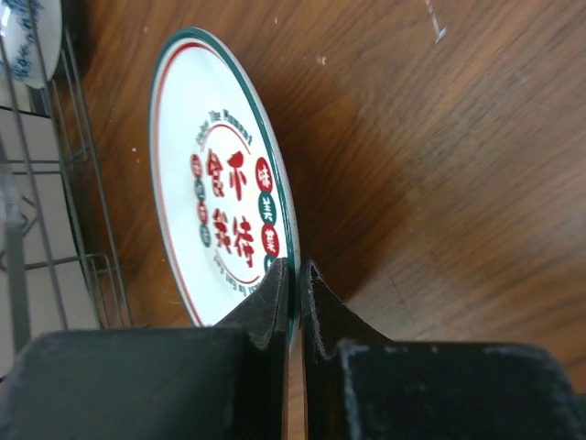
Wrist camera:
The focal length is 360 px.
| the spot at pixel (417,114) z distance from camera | 0.178 m |
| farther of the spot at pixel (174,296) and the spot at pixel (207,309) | The spot at pixel (174,296) |
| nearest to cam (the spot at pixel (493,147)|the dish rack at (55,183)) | The spot at pixel (493,147) |
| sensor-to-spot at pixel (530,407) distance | 0.030 m |
